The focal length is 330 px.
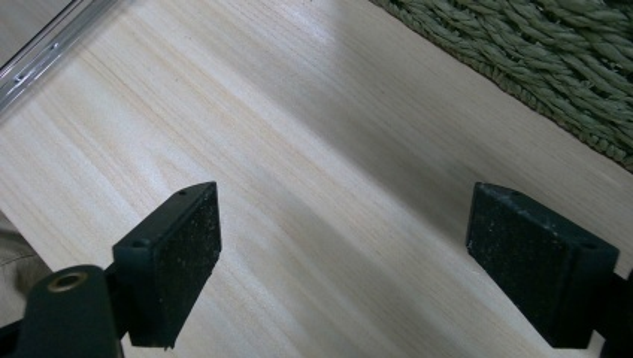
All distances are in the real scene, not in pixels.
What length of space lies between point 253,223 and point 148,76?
84mm

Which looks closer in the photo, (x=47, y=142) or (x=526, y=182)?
(x=526, y=182)

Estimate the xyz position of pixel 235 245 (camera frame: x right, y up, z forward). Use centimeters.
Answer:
(-3.2, -2.7, 12.9)

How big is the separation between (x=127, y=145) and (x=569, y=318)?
0.16 m

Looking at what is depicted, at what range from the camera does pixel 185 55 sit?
0.484ft

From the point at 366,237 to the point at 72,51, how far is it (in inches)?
6.42

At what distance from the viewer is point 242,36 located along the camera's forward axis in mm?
146

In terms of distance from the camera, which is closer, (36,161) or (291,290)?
(291,290)

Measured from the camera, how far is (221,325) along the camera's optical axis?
0.12 metres

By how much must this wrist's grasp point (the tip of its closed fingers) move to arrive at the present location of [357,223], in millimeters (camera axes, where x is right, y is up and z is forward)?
(7, -11, 13)

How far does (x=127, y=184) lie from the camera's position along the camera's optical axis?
5.48 inches

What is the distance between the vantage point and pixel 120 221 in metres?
0.14

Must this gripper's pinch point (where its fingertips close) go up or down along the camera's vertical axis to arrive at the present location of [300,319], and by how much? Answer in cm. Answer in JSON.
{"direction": "down", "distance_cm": 4.6}

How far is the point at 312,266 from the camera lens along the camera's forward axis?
0.12 metres

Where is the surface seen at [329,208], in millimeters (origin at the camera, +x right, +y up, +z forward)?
(5, -12, 128)

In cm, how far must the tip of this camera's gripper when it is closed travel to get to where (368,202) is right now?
1.8

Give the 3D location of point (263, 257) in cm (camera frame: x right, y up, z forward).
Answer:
(-2.1, -3.1, 12.7)

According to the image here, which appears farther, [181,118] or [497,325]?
[181,118]

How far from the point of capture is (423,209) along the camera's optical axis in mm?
123

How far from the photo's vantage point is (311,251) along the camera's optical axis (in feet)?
0.41

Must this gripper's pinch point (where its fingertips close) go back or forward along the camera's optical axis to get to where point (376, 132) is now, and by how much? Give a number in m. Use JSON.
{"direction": "forward", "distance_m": 0.018}

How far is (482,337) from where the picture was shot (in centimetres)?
11.3

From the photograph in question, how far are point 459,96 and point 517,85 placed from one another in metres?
0.02

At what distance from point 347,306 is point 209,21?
0.14 metres

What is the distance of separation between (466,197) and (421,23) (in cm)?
7.1
